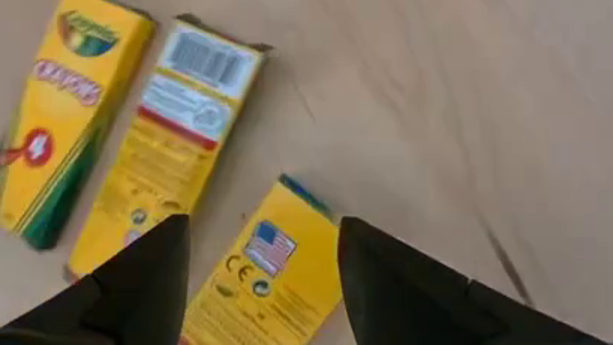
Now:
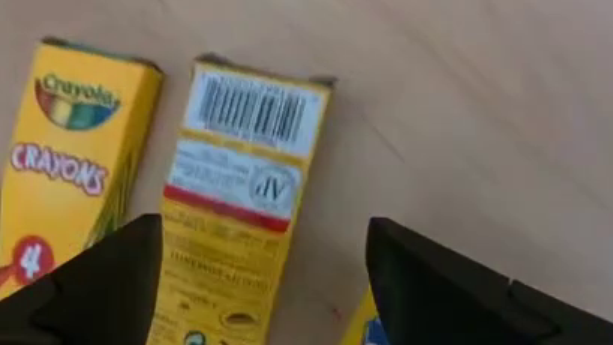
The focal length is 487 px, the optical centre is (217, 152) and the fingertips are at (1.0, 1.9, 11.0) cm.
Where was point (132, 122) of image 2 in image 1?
[126, 56]
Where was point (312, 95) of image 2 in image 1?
[249, 56]
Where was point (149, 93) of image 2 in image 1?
[141, 37]
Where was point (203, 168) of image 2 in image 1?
[165, 96]
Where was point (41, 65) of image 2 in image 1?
[67, 2]
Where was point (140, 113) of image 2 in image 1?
[132, 50]
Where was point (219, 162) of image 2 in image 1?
[177, 94]
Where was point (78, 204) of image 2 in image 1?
[76, 110]
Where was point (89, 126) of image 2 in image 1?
[93, 54]
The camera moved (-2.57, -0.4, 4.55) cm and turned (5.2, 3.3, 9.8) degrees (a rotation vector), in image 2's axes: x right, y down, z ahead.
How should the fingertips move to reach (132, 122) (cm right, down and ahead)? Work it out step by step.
Same point in image 1: (126, 56)
Lens distortion: small
Corrected for the turn = (126, 56) rotated by (-5.2, -3.3, -9.8) degrees = (87, 119)
Shift in x = 87 - 132 = -45 px
Pixels from centre = 87 - 217 = -130 px
Depth = (focal length * move right - pixels from centre * move ahead) / shift = (487 * (-2.57) - (-130) * 4.55) / (-45) = (-1251.59 - (-591.5)) / (-45) = -660.09 / (-45) = 14.7 cm
Right of the camera = (x - centre x) * depth / focal length = (132 - 217) * 14.7 / 487 = -2.6 cm
Down from the camera = (y - centre y) * depth / focal length = (122 - 152) * 14.7 / 487 = -0.9 cm
Offset = (right, down, depth) - fingertips = (-2.6, -0.9, 14.7) - (1.0, 1.9, 11.0) = (-3.6, -2.8, 3.7) cm
Between the fingers? no
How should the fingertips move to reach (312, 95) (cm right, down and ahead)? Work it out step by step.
Same point in image 1: (249, 56)
Lens distortion: small
Corrected for the turn = (249, 56) rotated by (-5.2, -3.3, -9.8) degrees = (208, 100)
Shift in x = 208 - 312 = -104 px
Pixels from centre = 208 - 217 = -9 px
Depth = (focal length * move right - pixels from centre * move ahead) / shift = (487 * (-2.57) - (-9) * 4.55) / (-104) = (-1251.59 - (-40.95)) / (-104) = -1210.64 / (-104) = 11.6 cm
Right of the camera = (x - centre x) * depth / focal length = (312 - 217) * 11.6 / 487 = 2.3 cm
Down from the camera = (y - centre y) * depth / focal length = (95 - 152) * 11.6 / 487 = -1.4 cm
Offset = (right, down, depth) - fingertips = (2.3, -1.4, 11.6) - (1.0, 1.9, 11.0) = (1.3, -3.3, 0.6) cm
Between the fingers? no
